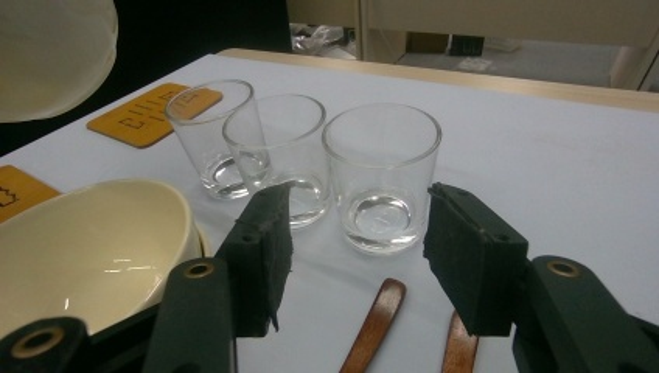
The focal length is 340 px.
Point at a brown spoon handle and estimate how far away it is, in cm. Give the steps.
Location: (460, 342)
Edges: (446, 341), (475, 346)
Apparent size = sqrt((475 - 446)**2 + (346 - 341)**2) = 29 px
Actual size ~ 1.5 cm
Depth = focal length * actual size / apparent size = 340 * 1.5 / 29 = 17.6 cm
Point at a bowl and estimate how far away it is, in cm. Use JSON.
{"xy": [95, 244], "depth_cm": 19.6}
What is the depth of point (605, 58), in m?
1.936
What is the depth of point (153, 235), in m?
0.203
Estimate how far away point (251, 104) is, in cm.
26.0
